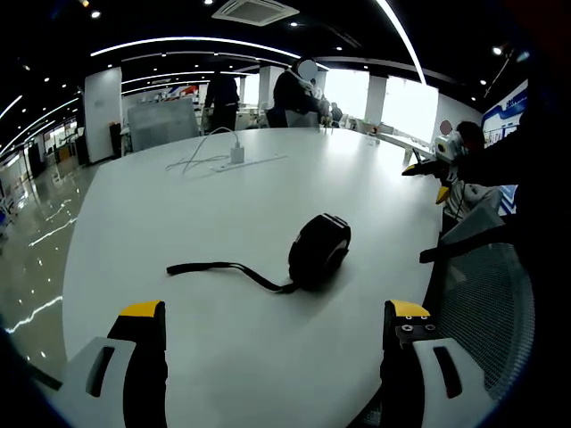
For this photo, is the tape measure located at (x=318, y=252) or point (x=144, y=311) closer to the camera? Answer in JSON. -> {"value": "point (x=144, y=311)"}
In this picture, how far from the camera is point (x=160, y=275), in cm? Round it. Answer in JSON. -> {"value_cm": 22}
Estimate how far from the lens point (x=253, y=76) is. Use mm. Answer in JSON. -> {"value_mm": 5275}
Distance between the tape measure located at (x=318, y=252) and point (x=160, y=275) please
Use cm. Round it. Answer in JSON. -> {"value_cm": 22}
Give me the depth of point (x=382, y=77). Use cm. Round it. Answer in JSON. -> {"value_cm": 388}
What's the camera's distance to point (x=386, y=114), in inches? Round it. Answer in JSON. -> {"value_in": 173}
